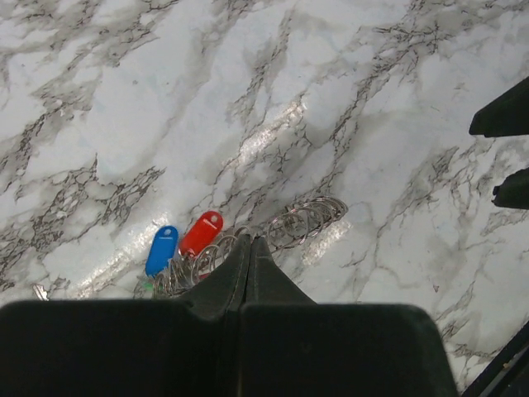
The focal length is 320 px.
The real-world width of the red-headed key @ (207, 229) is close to 0.8 inches.
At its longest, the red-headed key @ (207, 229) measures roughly 1.9 inches.
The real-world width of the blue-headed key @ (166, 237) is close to 0.9 inches.
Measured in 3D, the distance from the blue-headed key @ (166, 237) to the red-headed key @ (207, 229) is 1.4 inches.
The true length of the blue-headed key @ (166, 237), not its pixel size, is 1.7 inches.
